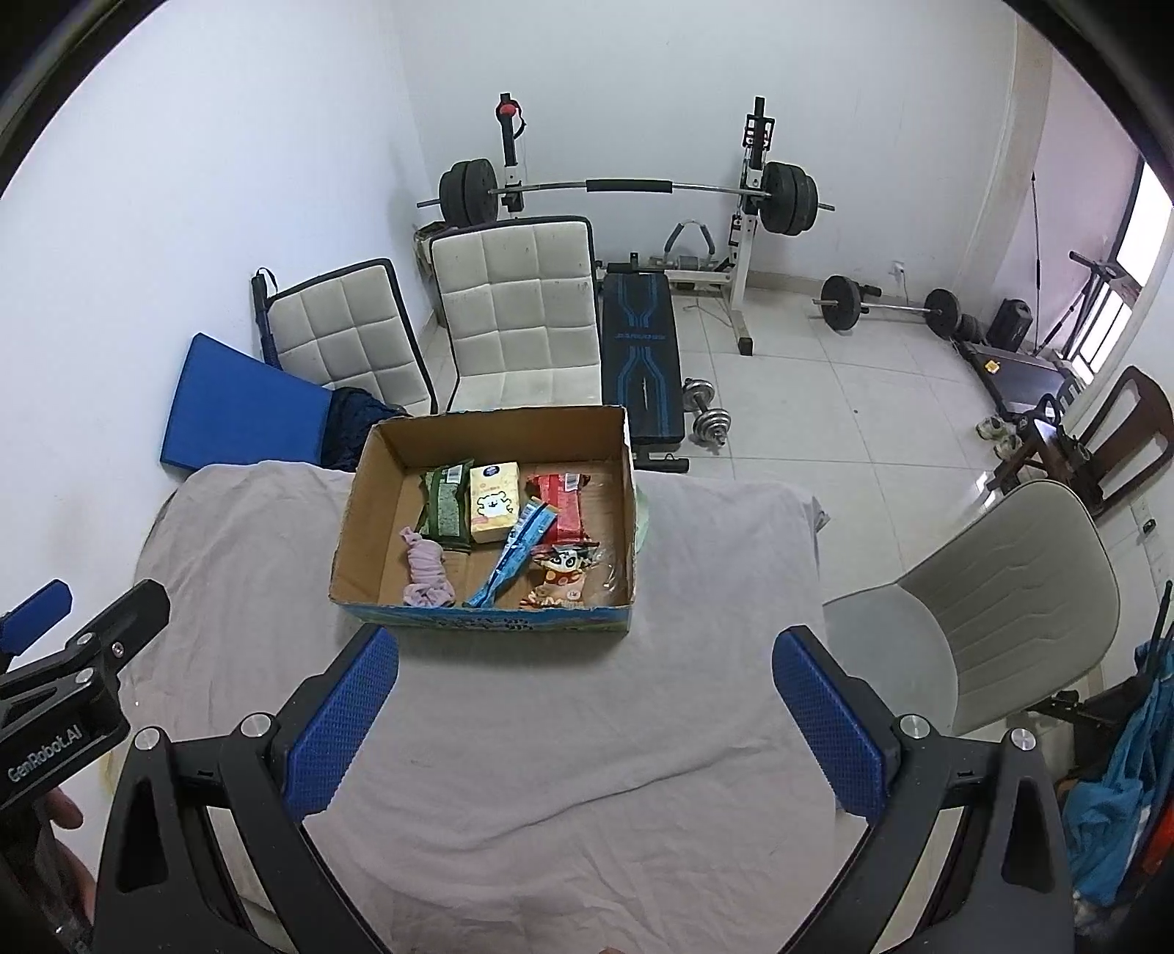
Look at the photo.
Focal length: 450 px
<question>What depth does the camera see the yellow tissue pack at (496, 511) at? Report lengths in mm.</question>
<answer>About 603 millimeters from the camera.</answer>
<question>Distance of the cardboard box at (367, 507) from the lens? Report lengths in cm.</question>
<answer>58.2 centimeters, roughly.</answer>
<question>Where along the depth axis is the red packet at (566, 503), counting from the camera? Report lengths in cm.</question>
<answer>Approximately 61.3 centimeters.</answer>
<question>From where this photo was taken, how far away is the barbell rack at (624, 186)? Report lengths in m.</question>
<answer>The barbell rack at (624, 186) sits about 1.513 meters away.</answer>
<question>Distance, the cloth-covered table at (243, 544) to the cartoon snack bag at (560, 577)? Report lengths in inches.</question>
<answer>Estimated: 22.5 inches.</answer>
